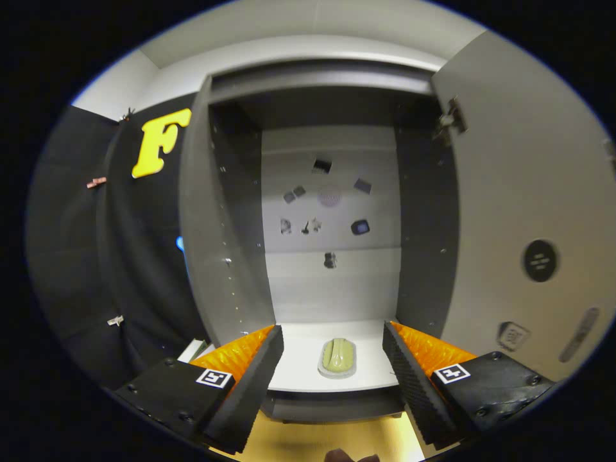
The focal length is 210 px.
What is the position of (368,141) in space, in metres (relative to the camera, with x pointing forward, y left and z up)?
(0.477, -0.148, 0.265)

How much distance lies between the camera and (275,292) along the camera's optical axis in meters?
0.54

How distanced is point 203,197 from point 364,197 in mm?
365

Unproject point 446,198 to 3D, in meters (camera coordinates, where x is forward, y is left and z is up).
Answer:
(0.279, -0.217, 0.062)

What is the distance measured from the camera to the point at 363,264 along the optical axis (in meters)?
0.51

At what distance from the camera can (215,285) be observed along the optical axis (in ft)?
0.95

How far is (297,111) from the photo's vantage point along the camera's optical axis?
37.0 cm

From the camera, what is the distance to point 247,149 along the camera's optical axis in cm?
42.1

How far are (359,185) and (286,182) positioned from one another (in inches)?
7.05

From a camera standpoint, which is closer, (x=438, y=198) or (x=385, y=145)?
(x=438, y=198)

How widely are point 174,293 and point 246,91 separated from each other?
0.76 metres

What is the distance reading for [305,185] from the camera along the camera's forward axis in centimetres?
50.8

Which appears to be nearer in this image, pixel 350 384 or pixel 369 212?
pixel 350 384

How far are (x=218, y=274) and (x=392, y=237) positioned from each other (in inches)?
15.96

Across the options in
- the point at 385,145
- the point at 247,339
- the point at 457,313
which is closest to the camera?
the point at 247,339

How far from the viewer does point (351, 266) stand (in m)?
0.51

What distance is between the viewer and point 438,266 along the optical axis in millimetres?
307
